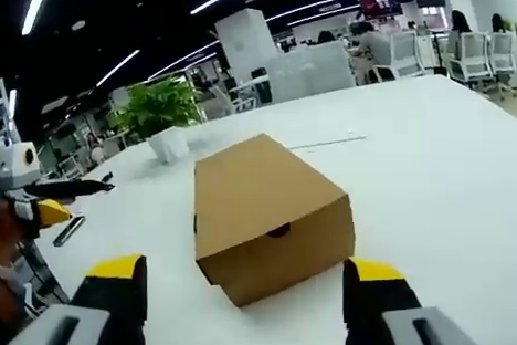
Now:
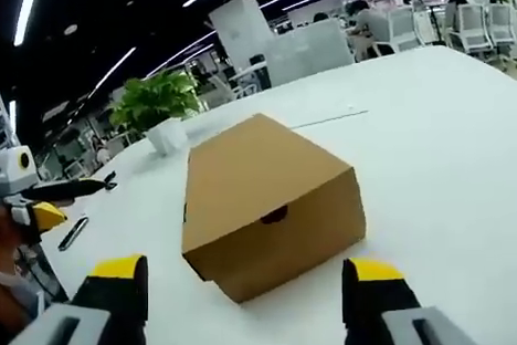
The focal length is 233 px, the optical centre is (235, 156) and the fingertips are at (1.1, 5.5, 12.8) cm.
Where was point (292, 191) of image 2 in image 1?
[294, 212]
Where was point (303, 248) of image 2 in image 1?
[300, 260]
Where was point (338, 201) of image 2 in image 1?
[333, 223]
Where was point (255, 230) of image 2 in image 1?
[261, 242]
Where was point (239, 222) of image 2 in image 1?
[246, 236]
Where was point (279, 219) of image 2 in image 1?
[282, 234]
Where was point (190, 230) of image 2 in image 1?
[202, 240]
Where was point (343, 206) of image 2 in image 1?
[337, 227]
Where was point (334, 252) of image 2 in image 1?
[327, 266]
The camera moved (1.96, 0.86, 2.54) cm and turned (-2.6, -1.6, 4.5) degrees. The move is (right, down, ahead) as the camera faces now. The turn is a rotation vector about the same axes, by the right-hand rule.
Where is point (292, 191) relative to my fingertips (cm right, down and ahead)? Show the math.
In image 1: (294, 212)
Lens distortion: too large to triangulate
Depth ≈ 18.3 cm
Right of the camera ≈ 4.6 cm
Down from the camera ≈ 2.9 cm
Offset = (right, down, depth) - fingertips = (4.6, 2.9, 18.3) - (1.1, 5.5, 12.8) = (3.5, -2.6, 5.5) cm
Is that point where the fingertips would close? no
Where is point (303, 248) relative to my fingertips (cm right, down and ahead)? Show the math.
In image 1: (300, 260)
Lens distortion: too large to triangulate
Depth ≈ 19.1 cm
Right of the camera ≈ 6.1 cm
Down from the camera ≈ 8.2 cm
Offset = (right, down, depth) - fingertips = (6.1, 8.2, 19.1) - (1.1, 5.5, 12.8) = (5.0, 2.7, 6.3) cm
Is that point where the fingertips would close? no
